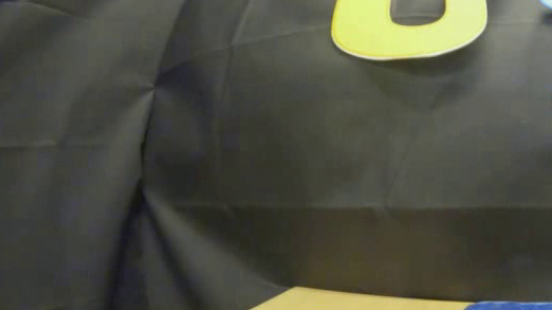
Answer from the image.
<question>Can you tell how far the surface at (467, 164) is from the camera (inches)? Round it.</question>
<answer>I'd say 20in.</answer>
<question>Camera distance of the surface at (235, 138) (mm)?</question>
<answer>Roughly 720mm.</answer>
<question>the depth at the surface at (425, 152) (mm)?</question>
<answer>Approximately 549mm.</answer>
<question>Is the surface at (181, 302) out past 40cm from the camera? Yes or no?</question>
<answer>yes</answer>
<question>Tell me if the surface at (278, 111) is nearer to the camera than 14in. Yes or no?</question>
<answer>no</answer>
